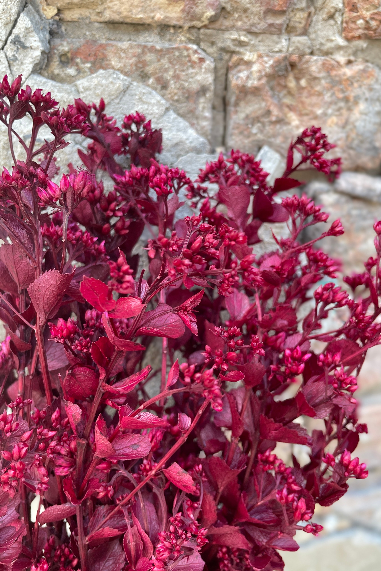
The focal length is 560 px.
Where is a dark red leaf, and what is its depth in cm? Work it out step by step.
Position in the image: (48, 292)
Opposite edges: (39, 318), (58, 271)
Size in pixels = √((58 − 39)² + (318 − 271)²) = 51 px
Real size ≈ 4.3 cm
Distance = focal length × real size ÷ size in pixels = 560 × 4.3 ÷ 51 = 47.2 cm
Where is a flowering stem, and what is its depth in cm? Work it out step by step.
Position in the image: (159, 463)
Opposite edges: (96, 530), (208, 401)
Size in pixels = √((208 − 96)² + (530 − 401)²) = 171 px
Real size ≈ 15.0 cm
Distance = focal length × real size ÷ size in pixels = 560 × 15.0 ÷ 171 = 49.1 cm
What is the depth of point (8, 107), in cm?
54.0
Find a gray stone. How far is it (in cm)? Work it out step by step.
Position in the image: (145, 69)
Opposite edges: (51, 46), (212, 89)
Size in pixels = √((212 − 51)² + (89 − 46)²) = 167 px
Real size ≈ 22.6 cm
Distance = focal length × real size ÷ size in pixels = 560 × 22.6 ÷ 167 = 75.8 cm
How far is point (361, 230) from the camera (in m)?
0.92
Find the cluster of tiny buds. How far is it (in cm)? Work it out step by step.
Position in the image: (348, 465)
Opposite edges: (325, 455), (367, 473)
Size in pixels = √((367 − 325)² + (473 − 455)²) = 46 px
Real size ≈ 4.5 cm
Distance = focal length × real size ÷ size in pixels = 560 × 4.5 ÷ 46 = 54.8 cm
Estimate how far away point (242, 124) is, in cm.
82.8
